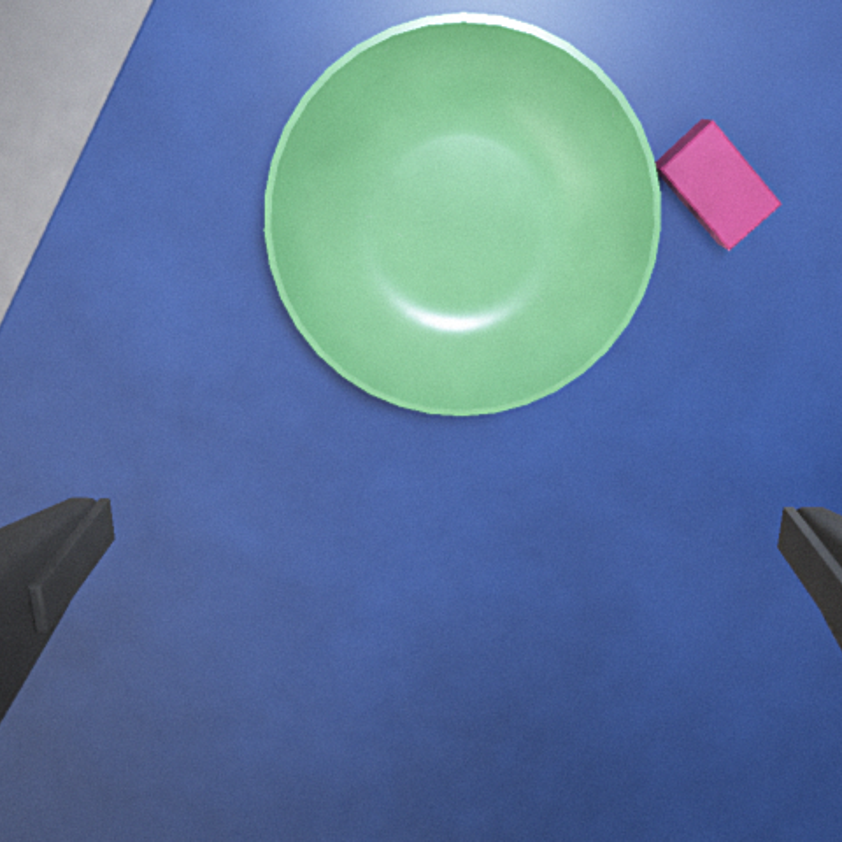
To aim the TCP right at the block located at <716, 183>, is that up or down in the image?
up
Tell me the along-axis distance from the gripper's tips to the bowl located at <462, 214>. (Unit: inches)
around 12.5 inches
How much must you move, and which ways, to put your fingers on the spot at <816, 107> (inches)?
right by 6.7 inches, up by 2.0 inches and forward by 12.9 inches
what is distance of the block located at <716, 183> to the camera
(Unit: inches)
around 16.6 inches
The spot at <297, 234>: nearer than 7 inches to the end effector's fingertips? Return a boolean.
false
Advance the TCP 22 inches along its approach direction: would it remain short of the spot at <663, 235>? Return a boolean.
false
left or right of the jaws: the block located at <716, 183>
right
